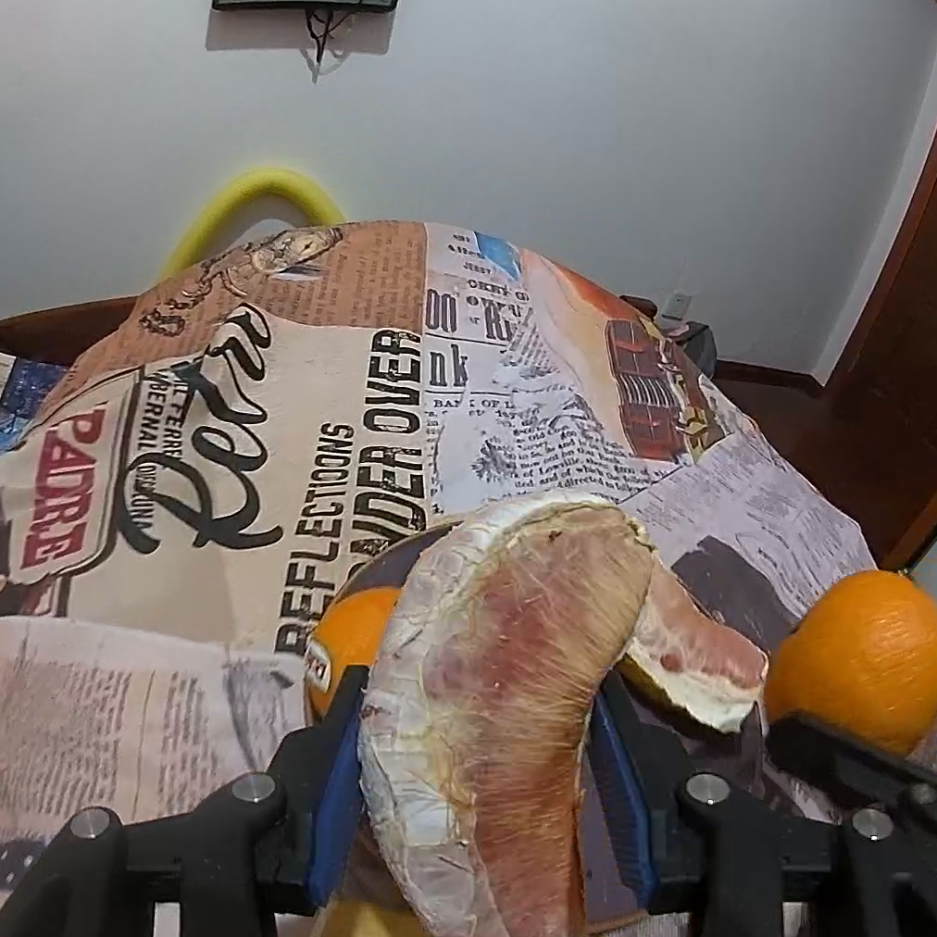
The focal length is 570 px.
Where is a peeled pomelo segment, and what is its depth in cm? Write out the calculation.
Position in the image: (516, 613)
Edge pixels: (365, 704), (582, 743)
Size in pixels = sqrt((582 - 365)**2 + (743 - 704)**2) = 220 px
Physical size ~ 3.9 cm
Depth = focal length * physical size / size in pixels = 570 * 3.9 / 220 = 10.1 cm
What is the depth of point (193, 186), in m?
1.009
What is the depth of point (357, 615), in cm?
18.8
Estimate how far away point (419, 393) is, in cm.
42.7
